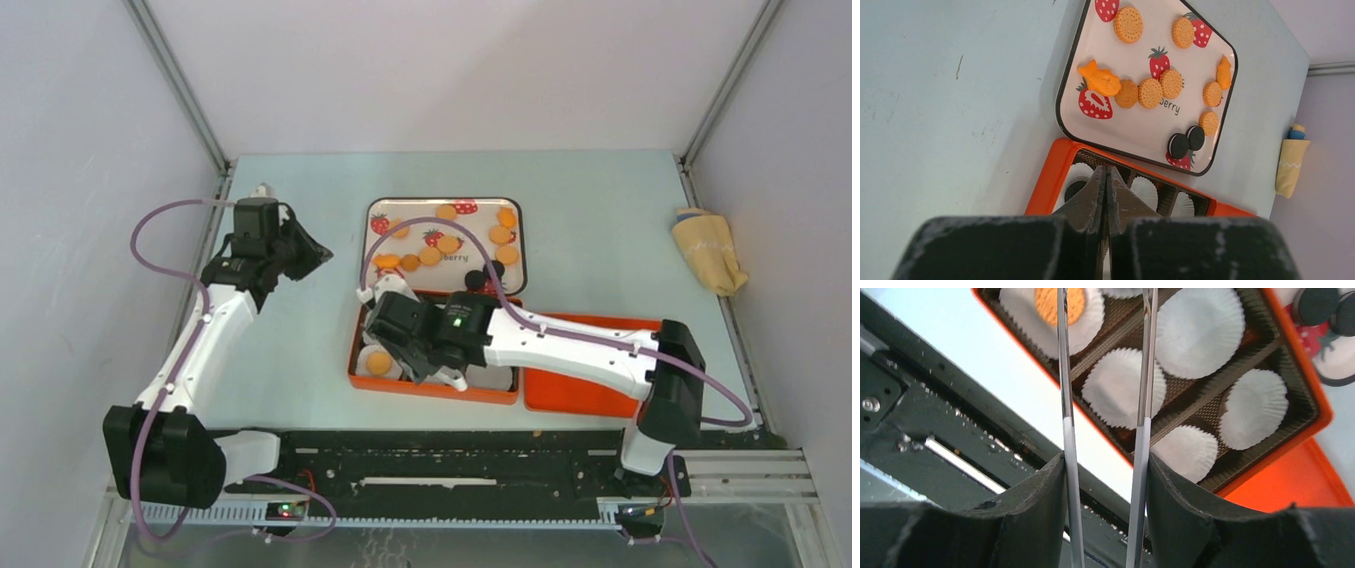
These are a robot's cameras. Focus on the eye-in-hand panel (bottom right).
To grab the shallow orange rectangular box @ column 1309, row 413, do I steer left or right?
Going by the photo, right.
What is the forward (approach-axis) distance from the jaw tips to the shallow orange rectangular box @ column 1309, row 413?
0.105 metres ahead.
